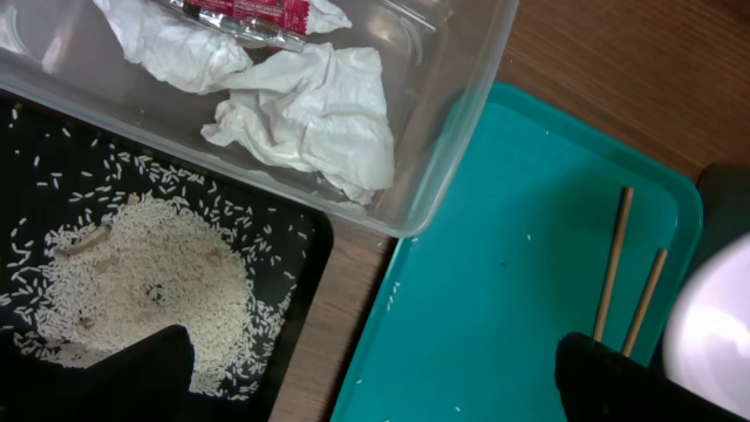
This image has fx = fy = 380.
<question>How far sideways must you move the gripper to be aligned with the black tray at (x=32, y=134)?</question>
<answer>Just about 23.9 centimetres left.</answer>
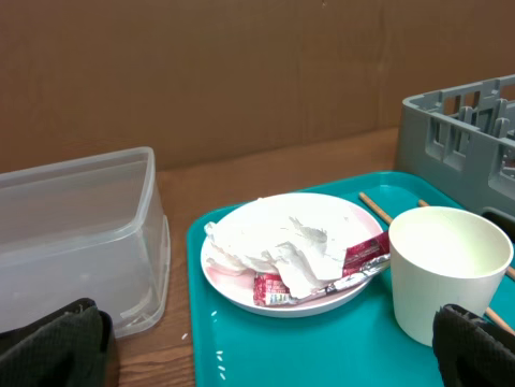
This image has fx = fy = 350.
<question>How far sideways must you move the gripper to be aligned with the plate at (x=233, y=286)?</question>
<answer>Just about 3.4 centimetres left.</answer>
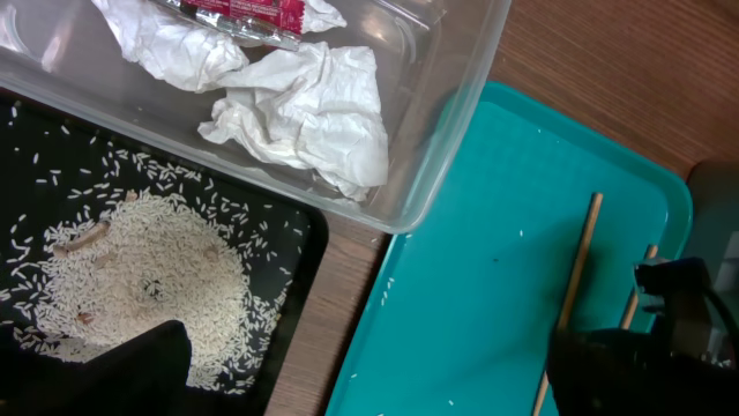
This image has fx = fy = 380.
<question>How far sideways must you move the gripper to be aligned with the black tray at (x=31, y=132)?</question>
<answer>Just about 23.9 centimetres left.</answer>
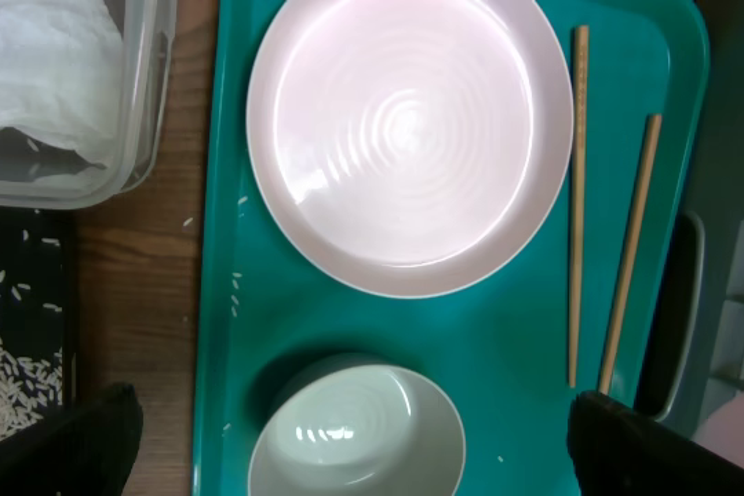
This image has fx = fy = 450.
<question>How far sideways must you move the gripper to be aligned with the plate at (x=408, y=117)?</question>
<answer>Just about 3.0 centimetres right.</answer>
